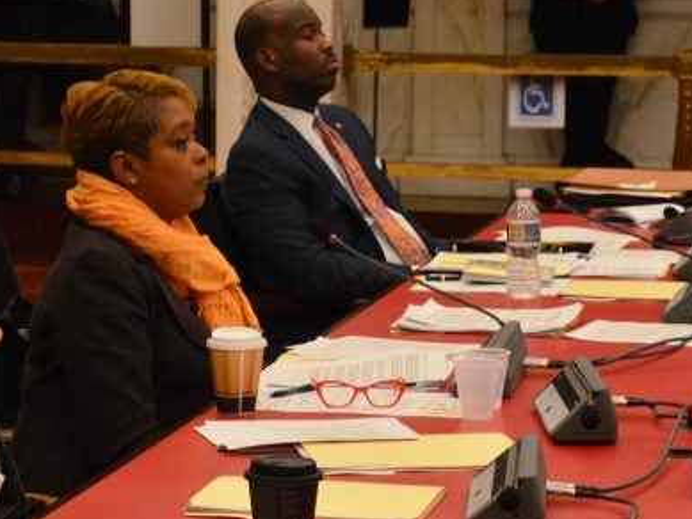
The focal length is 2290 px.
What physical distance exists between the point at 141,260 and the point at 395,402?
2.33 feet

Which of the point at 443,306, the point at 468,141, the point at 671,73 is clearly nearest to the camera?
the point at 443,306

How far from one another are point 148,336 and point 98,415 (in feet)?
0.76

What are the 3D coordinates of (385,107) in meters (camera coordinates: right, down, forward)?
(0.21, -0.84, 12.62)

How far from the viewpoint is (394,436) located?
3.57 metres

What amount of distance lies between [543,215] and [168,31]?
17.4ft

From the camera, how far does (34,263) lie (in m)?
10.1

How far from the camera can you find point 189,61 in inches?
394

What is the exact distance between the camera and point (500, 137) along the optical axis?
40.9 ft

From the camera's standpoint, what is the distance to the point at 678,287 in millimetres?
5191

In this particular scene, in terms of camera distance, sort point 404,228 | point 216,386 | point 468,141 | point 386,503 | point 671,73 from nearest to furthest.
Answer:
1. point 386,503
2. point 216,386
3. point 404,228
4. point 671,73
5. point 468,141

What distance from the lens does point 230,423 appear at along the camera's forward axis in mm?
3670

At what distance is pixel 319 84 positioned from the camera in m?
6.17

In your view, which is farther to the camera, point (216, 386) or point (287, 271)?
point (287, 271)

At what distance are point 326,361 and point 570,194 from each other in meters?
2.70

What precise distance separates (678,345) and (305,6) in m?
2.10

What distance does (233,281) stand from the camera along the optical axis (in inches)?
182

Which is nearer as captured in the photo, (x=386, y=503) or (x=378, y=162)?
(x=386, y=503)

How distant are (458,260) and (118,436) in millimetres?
1751

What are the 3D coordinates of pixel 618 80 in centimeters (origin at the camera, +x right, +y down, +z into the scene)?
(144, -95, 1224)

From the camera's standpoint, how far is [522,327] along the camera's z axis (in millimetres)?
4581

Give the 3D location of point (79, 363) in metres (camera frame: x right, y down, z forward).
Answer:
(-0.49, 0.19, 4.16)
